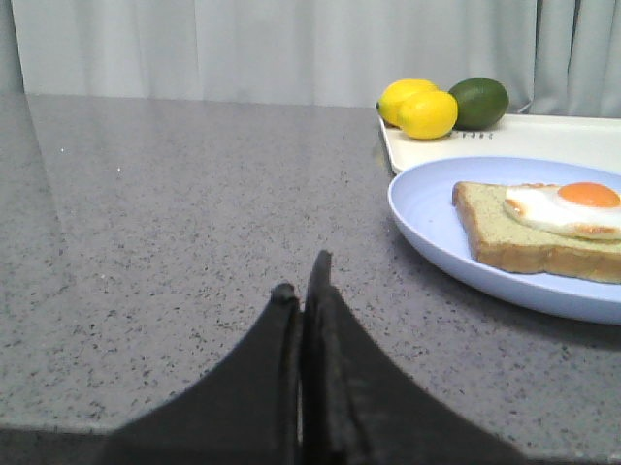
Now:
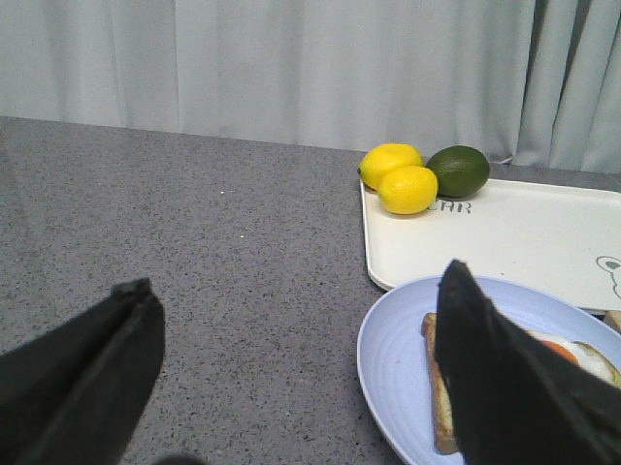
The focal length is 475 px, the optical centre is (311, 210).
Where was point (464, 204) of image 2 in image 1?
[485, 134]
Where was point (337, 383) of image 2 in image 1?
[369, 237]
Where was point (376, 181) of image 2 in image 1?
[396, 111]
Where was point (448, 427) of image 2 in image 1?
[488, 242]
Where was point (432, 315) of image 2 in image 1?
[462, 182]
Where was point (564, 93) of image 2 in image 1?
[575, 33]
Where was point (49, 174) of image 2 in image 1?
[77, 126]
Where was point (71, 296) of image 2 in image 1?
[101, 192]
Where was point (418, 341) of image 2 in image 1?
[449, 209]
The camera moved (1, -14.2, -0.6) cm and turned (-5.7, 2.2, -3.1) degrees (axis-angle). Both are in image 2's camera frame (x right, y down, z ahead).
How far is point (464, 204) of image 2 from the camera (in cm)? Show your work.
In image 1: (485, 134)
Lens distortion: small
With the camera's turn undone = (485, 134) rotated by (5.7, -2.2, 3.1) degrees = (473, 95)
Disparity in y = 95 − 204 = -109 px
Pixels from centre = 95 − 210 = -115 px
Depth = (focal length × move down − pixels from centre × move ahead) ÷ disparity = (475 × (-14.2) − (-115) × (-0.6)) ÷ (-109) = (-6745 − 69) ÷ (-109) = -6814 ÷ (-109) = 62.5 cm
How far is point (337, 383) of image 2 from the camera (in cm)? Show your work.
In image 1: (369, 237)
Lens distortion: small
With the camera's turn undone = (369, 237) rotated by (5.7, -2.2, 3.1) degrees = (350, 192)
Disparity in y = 192 − 383 = -191 px
Pixels from centre = 192 − 210 = -18 px
Depth = (focal length × move down − pixels from centre × move ahead) ÷ disparity = (475 × (-14.2) − (-18) × (-0.6)) ÷ (-191) = (-6745 − 10.8) ÷ (-191) = -6755.8 ÷ (-191) = 35.4 cm
